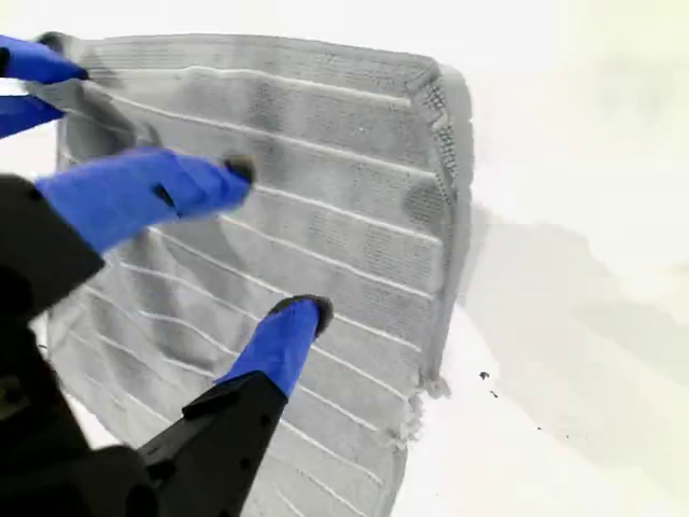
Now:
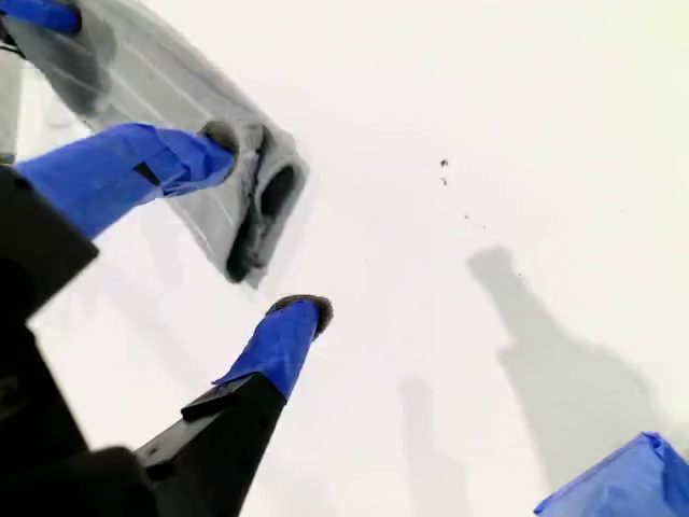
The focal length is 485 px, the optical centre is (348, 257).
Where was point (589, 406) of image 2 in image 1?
out of view
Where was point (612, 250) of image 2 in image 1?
out of view
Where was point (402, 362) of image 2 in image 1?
out of view
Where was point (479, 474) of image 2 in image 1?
out of view
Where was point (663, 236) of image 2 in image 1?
out of view
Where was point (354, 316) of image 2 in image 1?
out of view
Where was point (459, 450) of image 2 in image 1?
out of view
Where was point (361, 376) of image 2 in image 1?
out of view
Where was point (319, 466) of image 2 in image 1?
out of view
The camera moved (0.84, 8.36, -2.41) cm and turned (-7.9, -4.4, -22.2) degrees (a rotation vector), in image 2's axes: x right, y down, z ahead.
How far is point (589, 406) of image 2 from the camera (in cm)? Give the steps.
Same point in image 1: out of view, so can't triangulate
Depth ≈ 19.3 cm
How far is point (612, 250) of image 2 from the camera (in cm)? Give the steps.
Same point in image 1: out of view, so can't triangulate
Depth ≈ 18.6 cm
